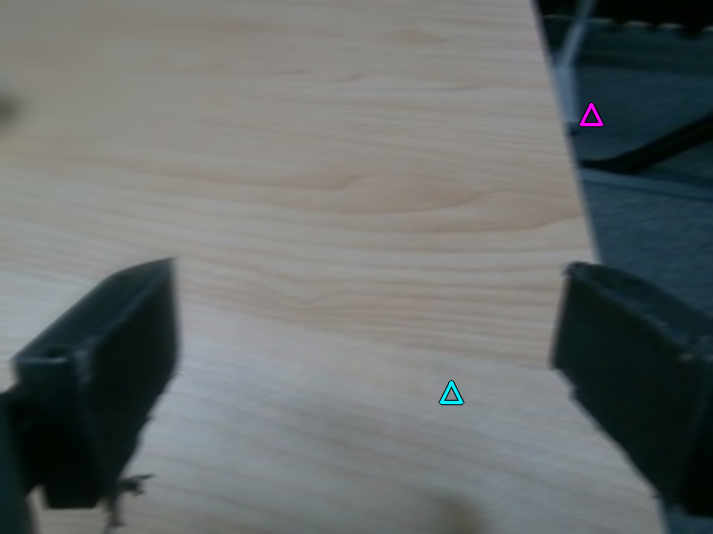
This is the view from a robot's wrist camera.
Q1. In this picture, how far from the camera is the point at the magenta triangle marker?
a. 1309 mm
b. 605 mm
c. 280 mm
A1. a

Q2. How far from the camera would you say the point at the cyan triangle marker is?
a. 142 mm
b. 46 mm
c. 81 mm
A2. a

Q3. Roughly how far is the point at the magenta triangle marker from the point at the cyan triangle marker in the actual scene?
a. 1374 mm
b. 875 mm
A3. a

